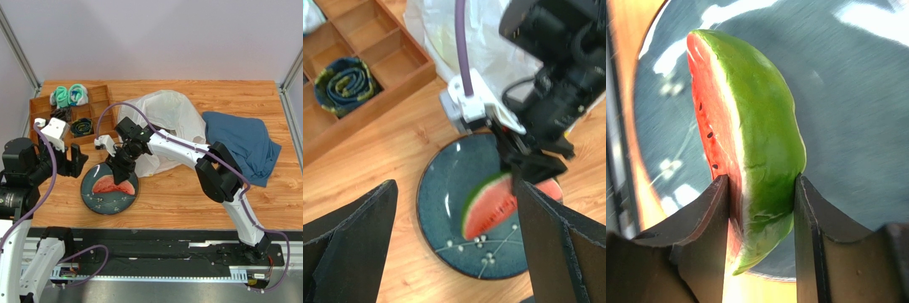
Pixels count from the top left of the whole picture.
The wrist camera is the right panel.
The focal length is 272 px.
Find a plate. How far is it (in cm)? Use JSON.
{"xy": [873, 120], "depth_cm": 15.6}
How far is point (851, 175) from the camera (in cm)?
16.8
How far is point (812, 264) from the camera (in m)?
0.068
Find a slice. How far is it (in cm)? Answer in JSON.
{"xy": [753, 139], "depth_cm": 12.0}
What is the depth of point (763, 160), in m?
0.123
